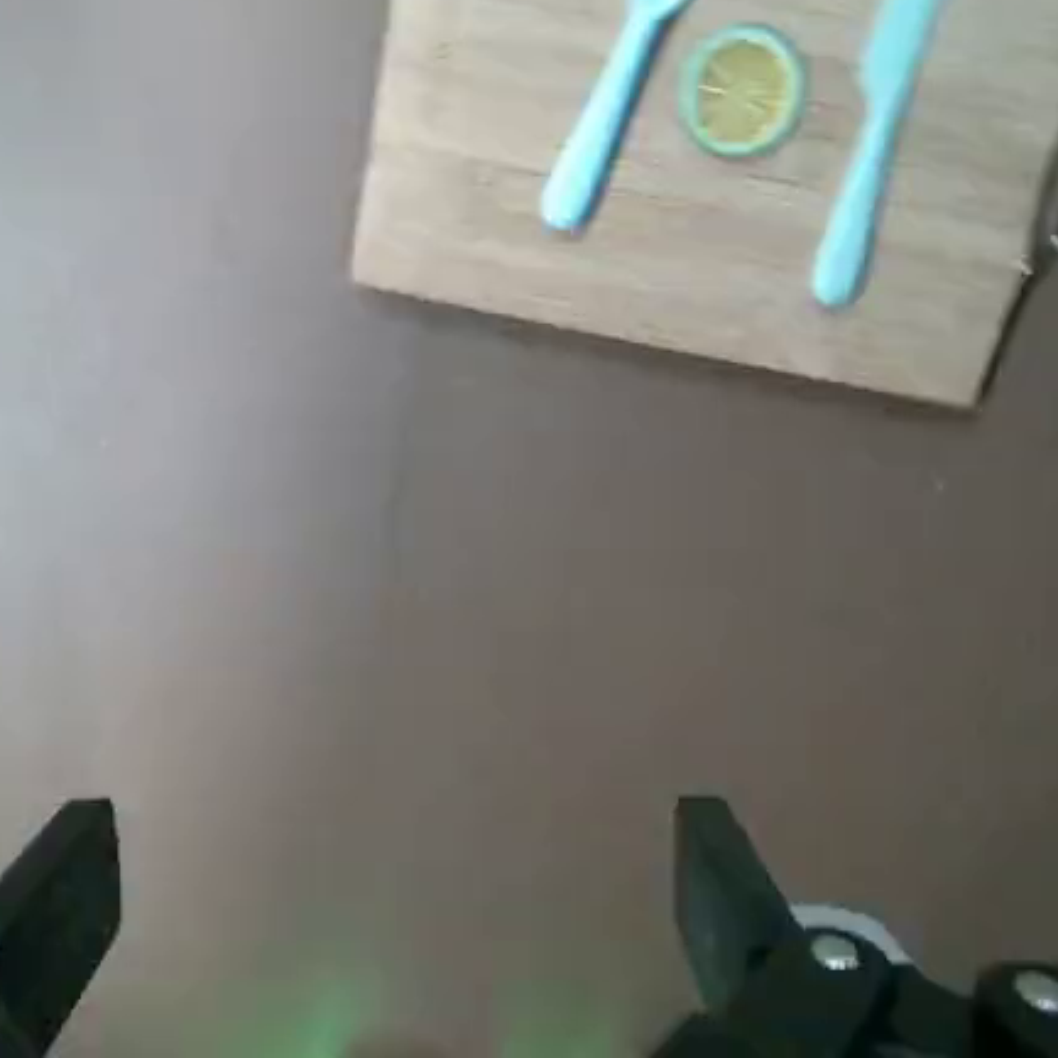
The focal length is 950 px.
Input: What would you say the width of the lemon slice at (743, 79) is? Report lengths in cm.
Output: 5.8 cm
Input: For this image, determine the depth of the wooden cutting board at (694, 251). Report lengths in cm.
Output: 47.6 cm
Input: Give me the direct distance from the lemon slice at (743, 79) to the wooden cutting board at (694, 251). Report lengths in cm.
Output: 8.2 cm
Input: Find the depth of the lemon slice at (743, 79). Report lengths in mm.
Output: 451 mm
